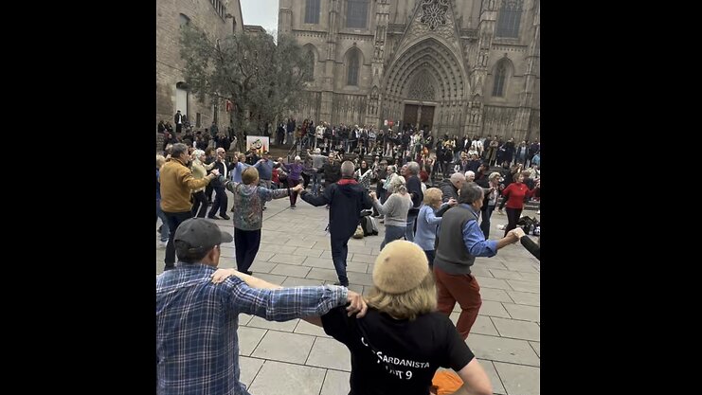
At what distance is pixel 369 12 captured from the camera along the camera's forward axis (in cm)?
3370

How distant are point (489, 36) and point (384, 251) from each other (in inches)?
1374

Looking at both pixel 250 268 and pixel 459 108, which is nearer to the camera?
pixel 250 268

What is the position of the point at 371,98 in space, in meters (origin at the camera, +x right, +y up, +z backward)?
(1.66, 7.88, -32.82)

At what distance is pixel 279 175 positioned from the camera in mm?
10963

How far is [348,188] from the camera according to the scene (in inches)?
218

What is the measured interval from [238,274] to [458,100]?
33.7 metres

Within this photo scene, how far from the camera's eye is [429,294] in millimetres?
1652

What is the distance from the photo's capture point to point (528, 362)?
413 centimetres

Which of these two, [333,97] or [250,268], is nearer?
[250,268]

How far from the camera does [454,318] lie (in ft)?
16.3

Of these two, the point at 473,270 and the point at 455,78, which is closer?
the point at 473,270

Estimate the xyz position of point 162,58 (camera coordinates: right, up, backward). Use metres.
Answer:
(-10.97, 8.08, -24.01)

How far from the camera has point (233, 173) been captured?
899 cm

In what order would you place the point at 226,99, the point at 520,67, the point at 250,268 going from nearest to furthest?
the point at 250,268
the point at 226,99
the point at 520,67

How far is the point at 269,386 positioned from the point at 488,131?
33.3 metres

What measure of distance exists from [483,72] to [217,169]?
28594mm

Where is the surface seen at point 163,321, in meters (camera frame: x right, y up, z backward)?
(-0.78, -0.52, -1.66)

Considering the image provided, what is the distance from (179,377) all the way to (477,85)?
33837mm

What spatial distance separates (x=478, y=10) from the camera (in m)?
33.6

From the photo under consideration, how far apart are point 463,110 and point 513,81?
473cm

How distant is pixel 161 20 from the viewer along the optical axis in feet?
80.2

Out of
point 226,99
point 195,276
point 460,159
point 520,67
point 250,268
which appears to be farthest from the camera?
point 520,67
